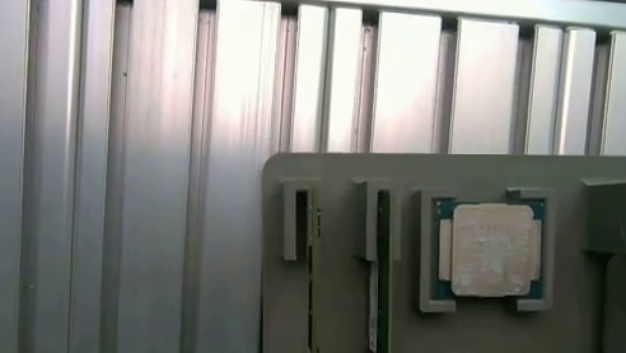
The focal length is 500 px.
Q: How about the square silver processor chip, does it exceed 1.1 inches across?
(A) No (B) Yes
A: (B) Yes
